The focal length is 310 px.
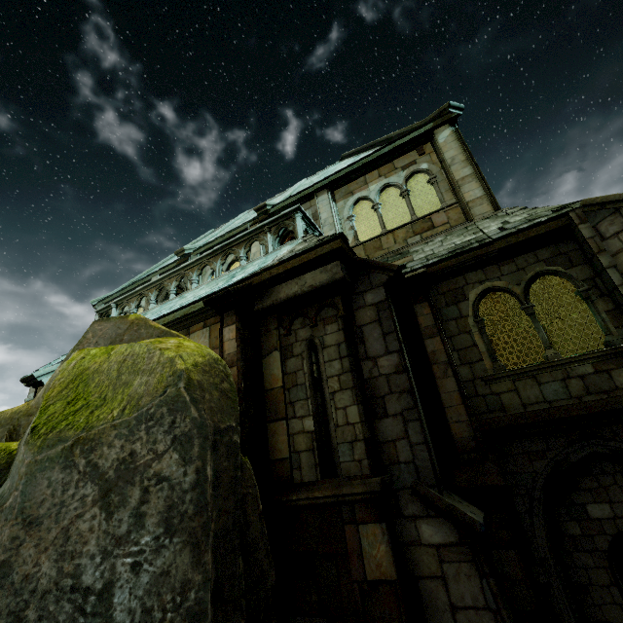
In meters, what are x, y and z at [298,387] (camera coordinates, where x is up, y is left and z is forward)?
(-1.44, 0.25, 5.85)

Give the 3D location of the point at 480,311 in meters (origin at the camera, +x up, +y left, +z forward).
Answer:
(0.01, -3.73, 6.88)

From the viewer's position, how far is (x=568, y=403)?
5539 mm

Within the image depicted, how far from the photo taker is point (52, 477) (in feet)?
7.11

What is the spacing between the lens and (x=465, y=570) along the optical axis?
409cm

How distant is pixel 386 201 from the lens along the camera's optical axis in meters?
18.1

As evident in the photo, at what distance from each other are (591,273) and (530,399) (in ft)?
8.98

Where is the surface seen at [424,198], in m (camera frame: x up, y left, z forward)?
(5.42, -5.42, 14.89)

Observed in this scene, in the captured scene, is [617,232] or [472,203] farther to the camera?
[472,203]

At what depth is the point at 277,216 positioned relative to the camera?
28.9 feet

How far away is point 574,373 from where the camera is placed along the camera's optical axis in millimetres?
5629

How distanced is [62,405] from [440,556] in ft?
16.2

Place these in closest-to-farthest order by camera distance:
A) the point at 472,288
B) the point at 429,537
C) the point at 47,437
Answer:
the point at 47,437
the point at 429,537
the point at 472,288

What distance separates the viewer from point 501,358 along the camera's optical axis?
1897 centimetres

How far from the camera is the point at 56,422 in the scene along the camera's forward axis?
2459mm

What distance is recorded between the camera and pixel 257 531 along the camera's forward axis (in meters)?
3.48

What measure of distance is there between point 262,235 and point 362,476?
22.3ft

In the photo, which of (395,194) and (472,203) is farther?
(395,194)

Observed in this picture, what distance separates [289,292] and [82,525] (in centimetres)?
486

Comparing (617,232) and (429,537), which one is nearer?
(429,537)

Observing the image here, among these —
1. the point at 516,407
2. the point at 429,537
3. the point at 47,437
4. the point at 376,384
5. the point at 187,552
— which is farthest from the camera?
the point at 516,407

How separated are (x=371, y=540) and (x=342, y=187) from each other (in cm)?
1048

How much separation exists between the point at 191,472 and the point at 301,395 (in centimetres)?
356
